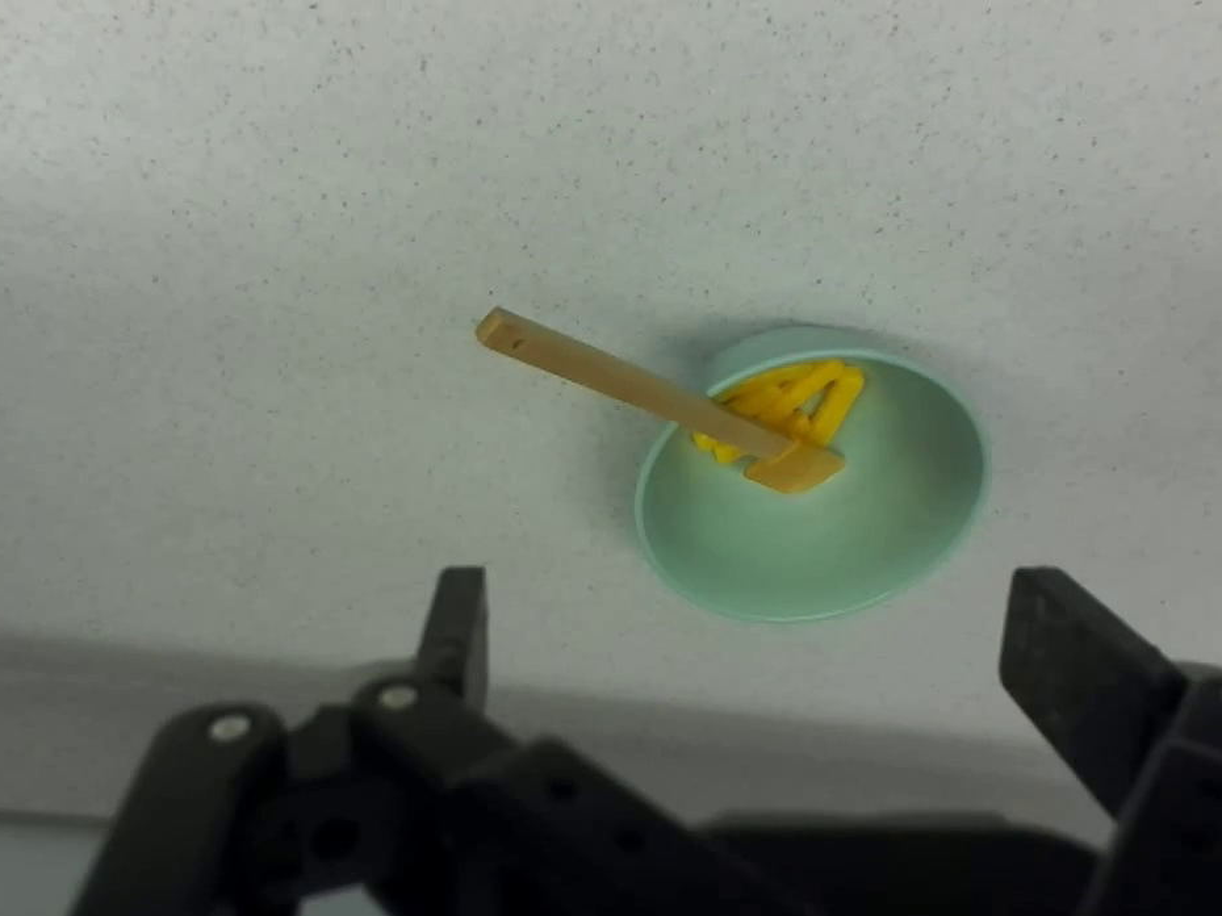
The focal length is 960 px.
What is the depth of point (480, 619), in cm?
14.3
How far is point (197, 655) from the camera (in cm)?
64.8
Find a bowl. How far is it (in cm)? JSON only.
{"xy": [775, 556], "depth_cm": 53.7}
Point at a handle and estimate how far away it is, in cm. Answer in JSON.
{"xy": [506, 333], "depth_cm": 31.5}
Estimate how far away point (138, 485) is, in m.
0.557
